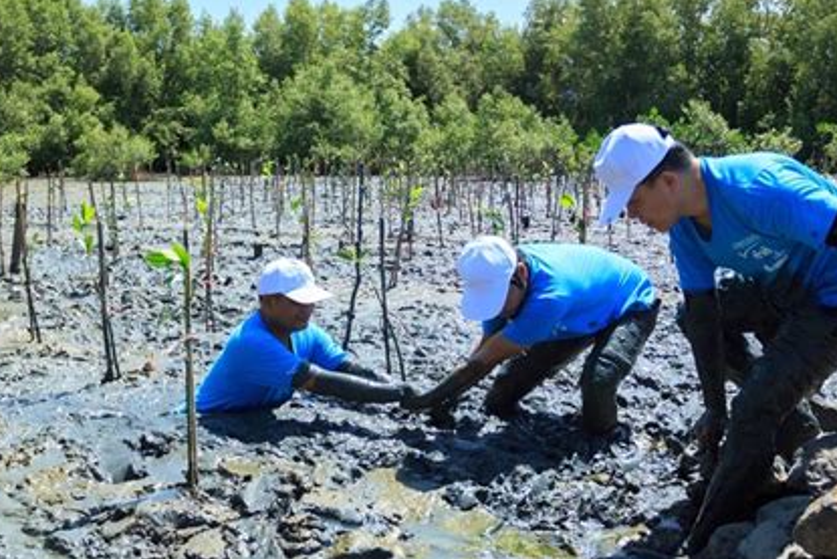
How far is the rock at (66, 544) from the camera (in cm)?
423.0
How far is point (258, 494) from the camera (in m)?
4.637
